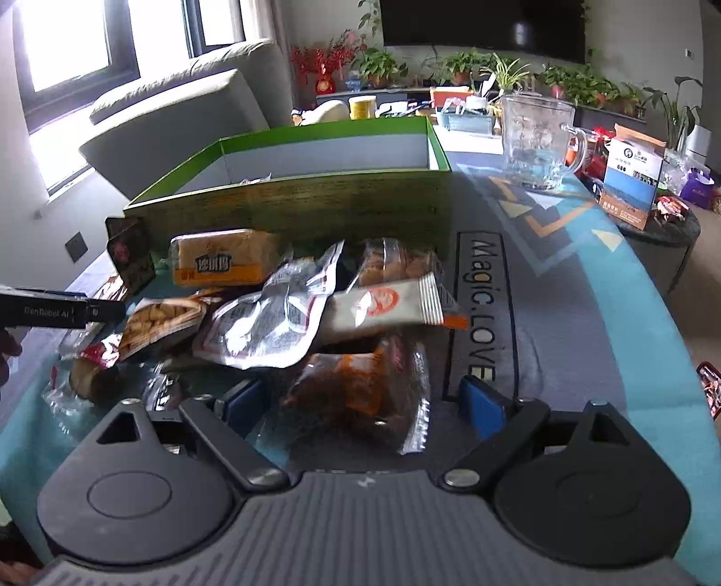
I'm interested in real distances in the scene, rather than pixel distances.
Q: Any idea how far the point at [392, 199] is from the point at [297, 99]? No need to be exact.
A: roughly 258 cm
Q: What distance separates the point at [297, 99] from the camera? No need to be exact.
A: 225 cm or so.
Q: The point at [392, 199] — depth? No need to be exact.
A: I'd estimate 21 cm.
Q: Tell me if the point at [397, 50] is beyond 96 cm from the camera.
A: yes
